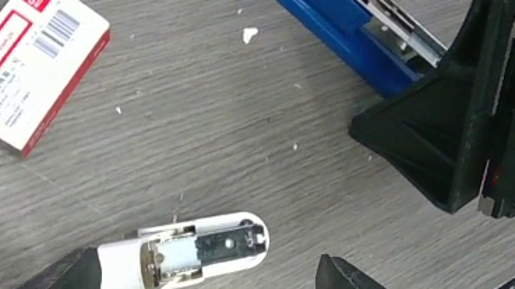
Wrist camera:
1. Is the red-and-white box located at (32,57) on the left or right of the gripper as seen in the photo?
left
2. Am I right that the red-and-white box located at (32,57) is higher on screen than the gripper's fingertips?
yes
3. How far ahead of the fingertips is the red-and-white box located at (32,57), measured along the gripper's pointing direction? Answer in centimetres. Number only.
10.4
